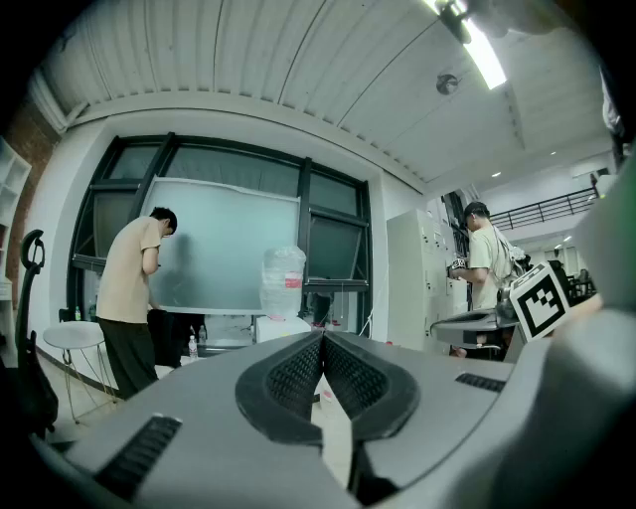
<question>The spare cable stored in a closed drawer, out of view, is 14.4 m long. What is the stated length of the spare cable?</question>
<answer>14.4 m</answer>
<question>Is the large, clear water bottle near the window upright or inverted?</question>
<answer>Inverted</answer>
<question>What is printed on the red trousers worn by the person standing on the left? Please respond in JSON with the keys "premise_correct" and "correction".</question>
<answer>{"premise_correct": false, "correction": "The trousers worn by the person on the left are dark, not red, and no print is visible on them."}</answer>
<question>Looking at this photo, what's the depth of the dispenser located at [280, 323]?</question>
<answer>0.83 m</answer>
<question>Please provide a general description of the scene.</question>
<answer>The photo shows a bright indoor workspace with a white corrugated ceiling, dark-framed windows and pale lockers, seen past the dark jaws of a gripper. Several items of furniture, including a stool, stand around the room. People are occupied with tasks in the background.</answer>
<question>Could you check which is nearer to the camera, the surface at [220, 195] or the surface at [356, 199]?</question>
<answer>the surface at [220, 195]</answer>
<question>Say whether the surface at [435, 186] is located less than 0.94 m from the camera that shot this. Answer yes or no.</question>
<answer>no</answer>
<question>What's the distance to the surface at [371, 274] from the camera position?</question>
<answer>1.83 m</answer>
